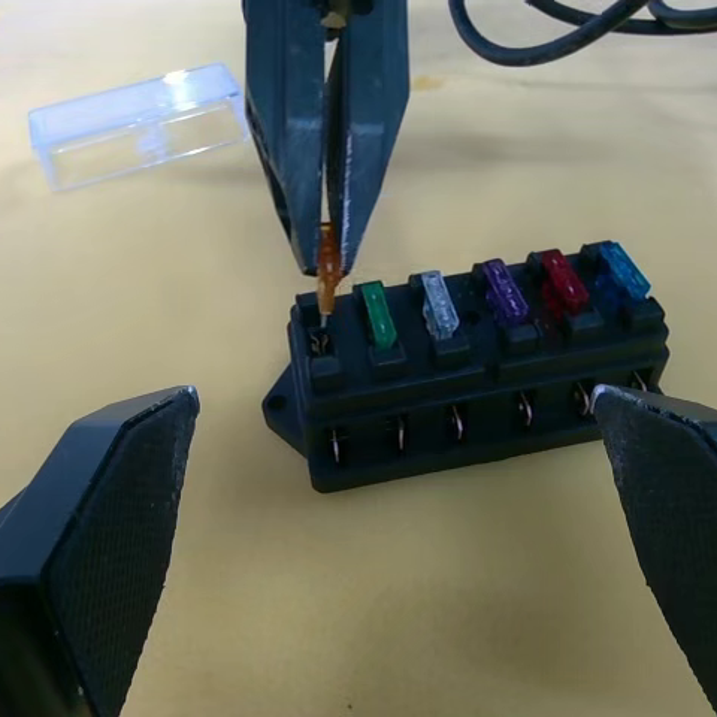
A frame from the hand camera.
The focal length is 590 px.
Input: I'd like to know the width of the fuse box. In m, please. Number only.
Output: 0.050
Input: Compute the depth of the red fuse located at (563, 290) in camera coordinates. In m, please. Number only.
Output: 0.147
Input: Tell me the actual length of the fuse box. In m, please. Number only.
Output: 0.107
